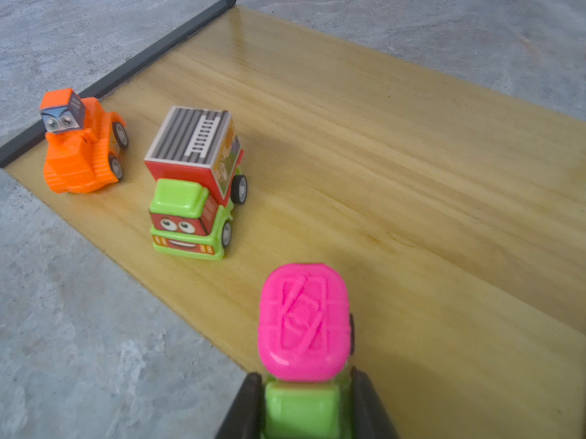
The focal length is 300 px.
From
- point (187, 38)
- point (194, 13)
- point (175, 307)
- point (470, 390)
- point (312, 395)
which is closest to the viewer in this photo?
point (312, 395)

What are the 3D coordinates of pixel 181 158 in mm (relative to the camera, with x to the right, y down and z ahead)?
(-41, -21, 113)

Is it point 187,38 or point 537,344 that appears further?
point 187,38

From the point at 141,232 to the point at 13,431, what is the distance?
80 mm

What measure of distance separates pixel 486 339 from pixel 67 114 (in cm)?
19.5

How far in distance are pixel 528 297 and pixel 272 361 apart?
0.347 ft

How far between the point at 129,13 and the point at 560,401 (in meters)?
0.375

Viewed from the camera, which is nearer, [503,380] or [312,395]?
[312,395]

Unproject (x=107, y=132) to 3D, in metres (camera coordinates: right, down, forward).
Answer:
(-0.094, -0.042, 0.158)

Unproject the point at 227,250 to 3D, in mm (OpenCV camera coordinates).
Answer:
(-28, 13, 134)

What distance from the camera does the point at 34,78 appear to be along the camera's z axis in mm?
231

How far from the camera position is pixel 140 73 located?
208 mm

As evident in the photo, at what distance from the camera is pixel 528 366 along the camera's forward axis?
0.103 meters

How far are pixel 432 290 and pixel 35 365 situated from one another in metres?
0.162

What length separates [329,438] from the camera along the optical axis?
0.246ft

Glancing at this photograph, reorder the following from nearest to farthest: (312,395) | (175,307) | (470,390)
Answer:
(312,395) → (470,390) → (175,307)

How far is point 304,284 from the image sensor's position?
0.083 metres

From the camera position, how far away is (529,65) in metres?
0.209

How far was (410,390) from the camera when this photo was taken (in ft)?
0.335

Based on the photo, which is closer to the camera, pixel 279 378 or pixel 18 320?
pixel 279 378

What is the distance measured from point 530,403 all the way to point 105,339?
16.1 centimetres

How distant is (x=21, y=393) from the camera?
0.121 m

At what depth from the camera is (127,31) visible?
0.259 metres
